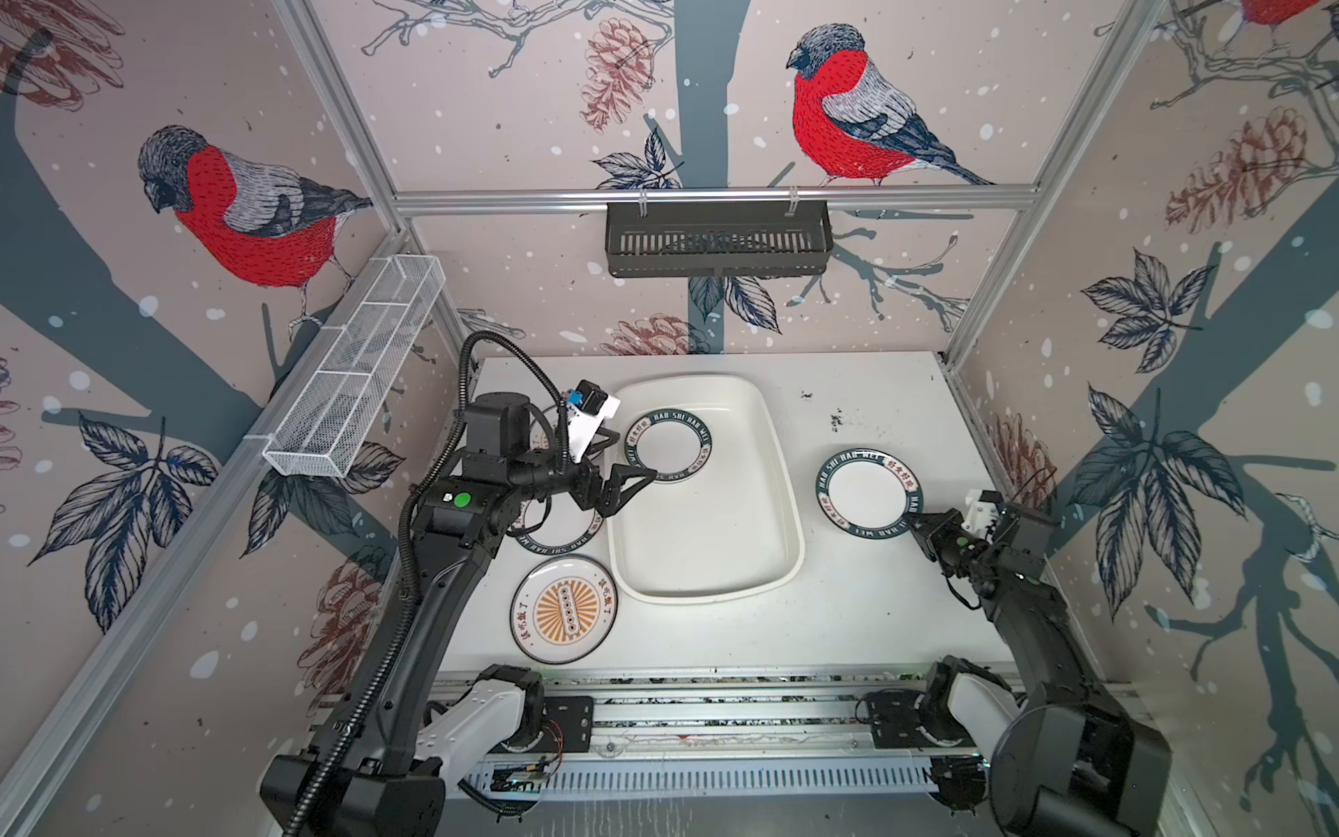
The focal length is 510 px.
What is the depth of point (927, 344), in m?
1.242
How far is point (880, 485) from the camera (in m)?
0.915
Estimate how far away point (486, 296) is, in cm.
114.2
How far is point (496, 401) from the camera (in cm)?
54.9
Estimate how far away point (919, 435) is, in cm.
109.1
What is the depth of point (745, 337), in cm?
123.4
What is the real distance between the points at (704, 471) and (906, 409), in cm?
48.9
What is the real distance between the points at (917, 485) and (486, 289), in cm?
96.7
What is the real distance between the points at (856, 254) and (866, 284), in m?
0.085
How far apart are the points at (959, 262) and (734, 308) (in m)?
0.485
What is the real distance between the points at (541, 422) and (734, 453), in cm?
58.6
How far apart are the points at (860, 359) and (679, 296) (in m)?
0.464
